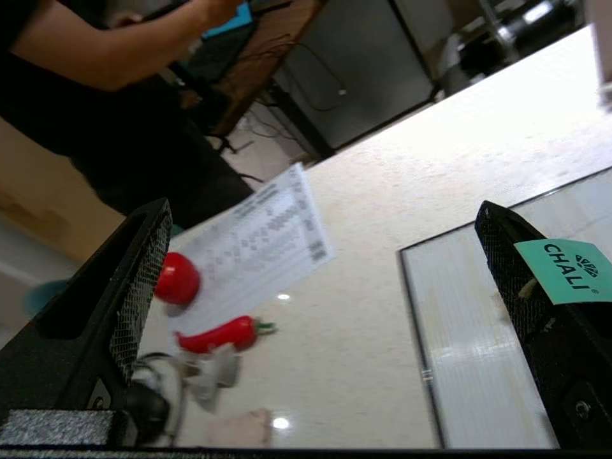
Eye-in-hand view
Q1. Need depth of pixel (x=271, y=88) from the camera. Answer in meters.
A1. Around 1.407 m

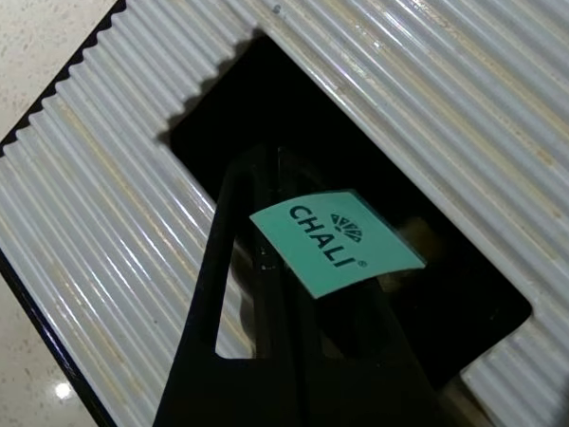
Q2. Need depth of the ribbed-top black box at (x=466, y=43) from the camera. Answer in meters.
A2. Around 0.108 m

